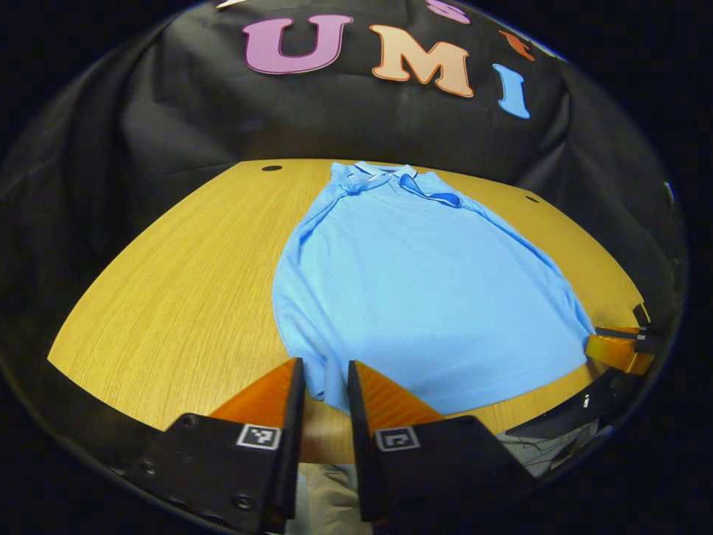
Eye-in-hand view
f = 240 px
Is the distance from the camera to point <203, 385> greater than the distance to point <407, 104>? (Y/N)
N.
Which sits in front relative to the camera, point <389, 433> or point <471, 236>?
Point <389, 433>.
Need depth of point <416, 210> from the camera.
About 14.6 inches.
Need depth of point <243, 245> from the camera.
About 9.9 inches.
What distance is point <522, 278> from the camera at?
About 10.0 inches.
